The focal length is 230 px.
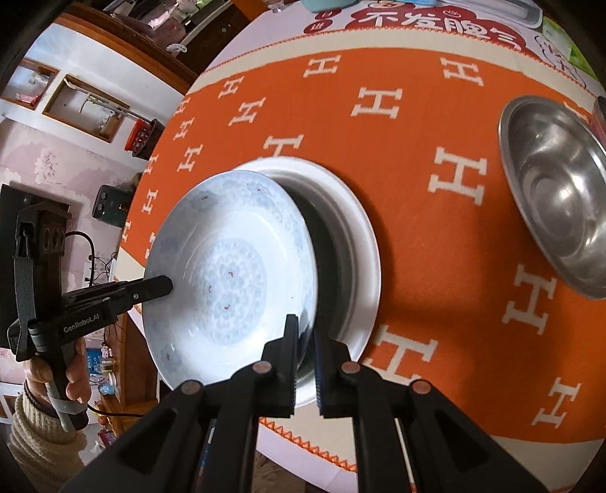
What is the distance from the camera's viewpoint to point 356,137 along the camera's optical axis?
185mm

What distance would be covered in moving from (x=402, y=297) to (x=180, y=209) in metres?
0.19

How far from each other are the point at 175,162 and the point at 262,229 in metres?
0.29

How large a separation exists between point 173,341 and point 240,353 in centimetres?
7.4

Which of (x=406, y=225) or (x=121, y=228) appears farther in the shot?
(x=121, y=228)

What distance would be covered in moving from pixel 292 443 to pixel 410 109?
328 millimetres

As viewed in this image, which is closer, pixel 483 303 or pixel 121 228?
pixel 483 303

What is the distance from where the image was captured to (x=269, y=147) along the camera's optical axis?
0.23 m

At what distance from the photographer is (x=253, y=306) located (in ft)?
0.50

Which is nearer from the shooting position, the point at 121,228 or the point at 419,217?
the point at 419,217

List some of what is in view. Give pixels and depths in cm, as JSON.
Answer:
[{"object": "white plate", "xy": [364, 251], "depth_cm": 15.0}]

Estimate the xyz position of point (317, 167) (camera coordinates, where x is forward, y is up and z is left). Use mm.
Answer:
(176, 75, -11)

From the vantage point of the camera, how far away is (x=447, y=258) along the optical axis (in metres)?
0.14

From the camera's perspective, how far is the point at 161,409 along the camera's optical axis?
51mm

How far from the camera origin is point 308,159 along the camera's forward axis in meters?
0.20

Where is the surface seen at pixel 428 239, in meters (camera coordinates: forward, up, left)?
(0.149, 0.016, -0.089)

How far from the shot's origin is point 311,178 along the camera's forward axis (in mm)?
177

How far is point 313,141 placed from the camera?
0.20m
